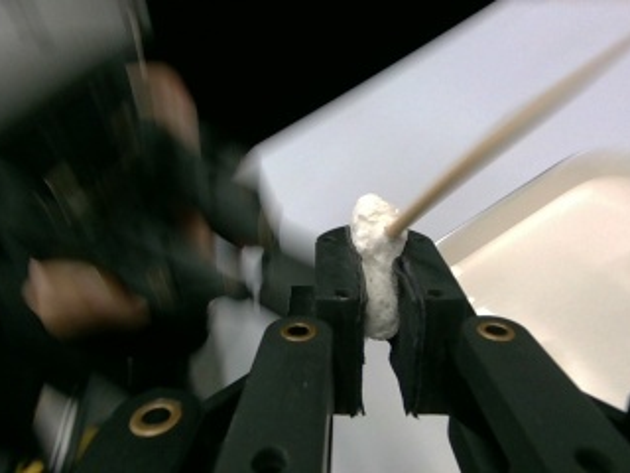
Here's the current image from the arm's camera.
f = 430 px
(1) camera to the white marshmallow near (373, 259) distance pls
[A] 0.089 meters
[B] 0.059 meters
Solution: A
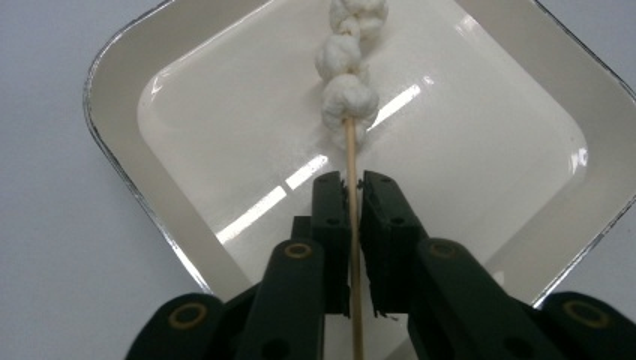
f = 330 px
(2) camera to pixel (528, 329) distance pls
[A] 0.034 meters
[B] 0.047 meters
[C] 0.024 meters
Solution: B
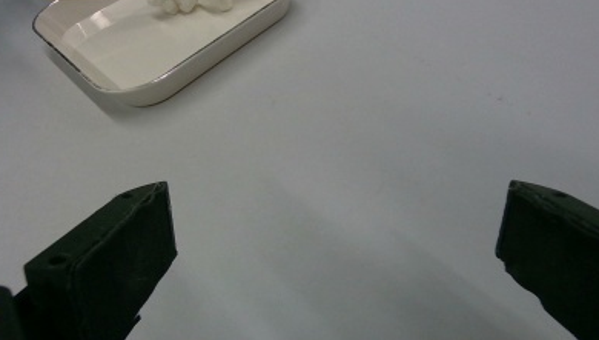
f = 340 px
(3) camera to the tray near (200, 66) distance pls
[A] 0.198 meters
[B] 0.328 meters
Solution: A
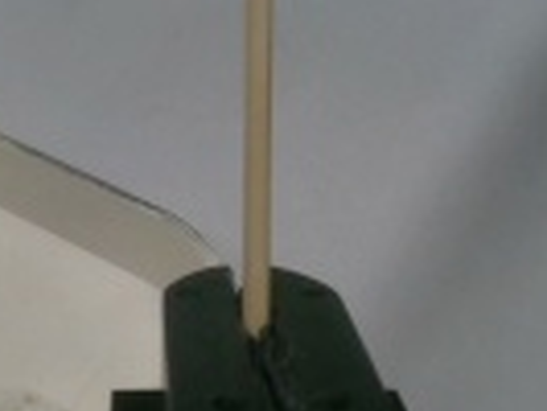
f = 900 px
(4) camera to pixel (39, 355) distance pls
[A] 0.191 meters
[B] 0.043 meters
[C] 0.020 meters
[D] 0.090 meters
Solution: A
